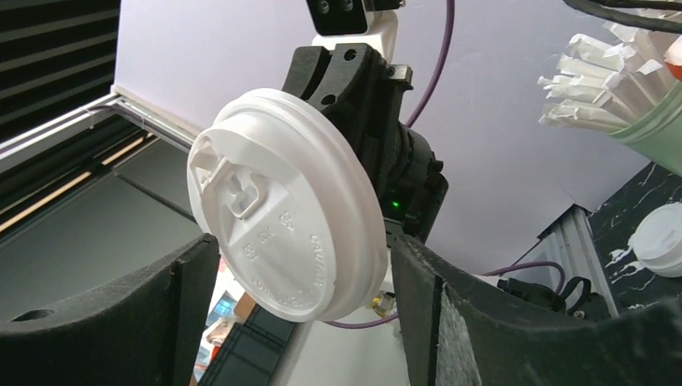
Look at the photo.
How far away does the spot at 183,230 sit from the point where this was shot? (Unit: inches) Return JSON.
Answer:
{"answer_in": 126.8}
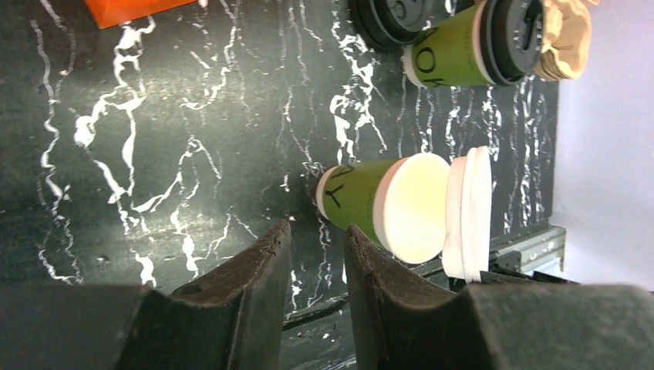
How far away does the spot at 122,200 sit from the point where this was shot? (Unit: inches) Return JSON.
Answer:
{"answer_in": 9.5}
